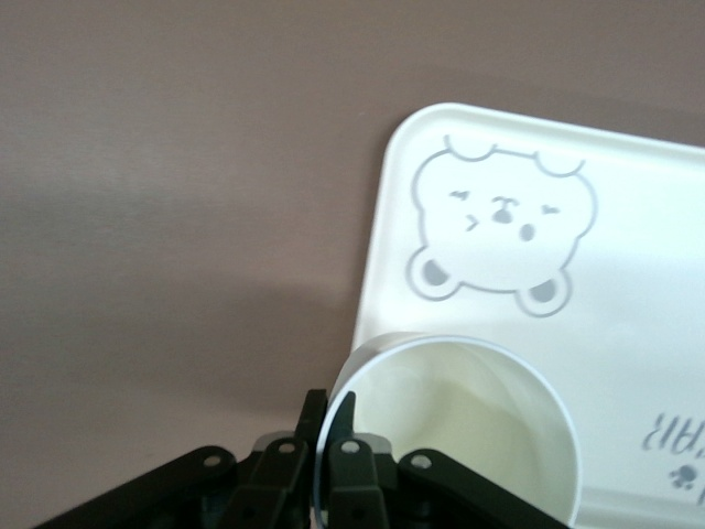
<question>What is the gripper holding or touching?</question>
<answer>The gripper is holding the rim of a white cup.</answer>
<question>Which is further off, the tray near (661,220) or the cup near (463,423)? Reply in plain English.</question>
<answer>The tray, by depth.</answer>
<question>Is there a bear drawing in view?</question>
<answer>Yes, there is.</answer>
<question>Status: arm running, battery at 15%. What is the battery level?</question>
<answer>The battery is at 15%.</answer>
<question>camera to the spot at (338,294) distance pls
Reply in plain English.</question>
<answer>240 mm or so.</answer>
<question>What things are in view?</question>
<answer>White tray, white cup, black gripper, brownish surface</answer>
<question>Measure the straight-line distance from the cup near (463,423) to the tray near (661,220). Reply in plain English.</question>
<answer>About 162 mm.</answer>
